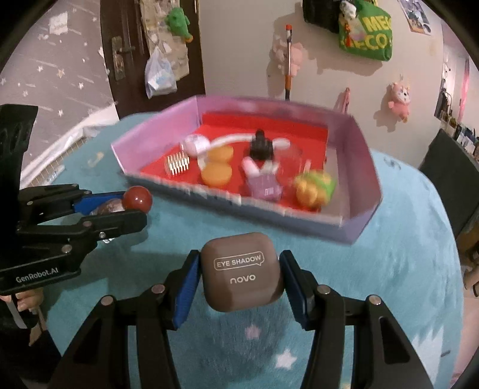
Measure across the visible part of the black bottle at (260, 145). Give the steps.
True size ≈ 3.4 cm
Edges: (250, 144), (273, 147)
Size in the image = √((273 - 250)² + (147 - 144)²) = 23 px
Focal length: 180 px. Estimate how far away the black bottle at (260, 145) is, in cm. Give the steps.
Depth = focal length × true size / size in the image = 180 × 3.4 / 23 = 26.6 cm
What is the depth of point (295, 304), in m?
0.077
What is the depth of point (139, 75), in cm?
68.9
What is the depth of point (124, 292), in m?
0.136
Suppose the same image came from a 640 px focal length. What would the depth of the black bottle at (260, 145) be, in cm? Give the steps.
Depth = focal length × true size / size in the image = 640 × 3.4 / 23 = 94.6 cm
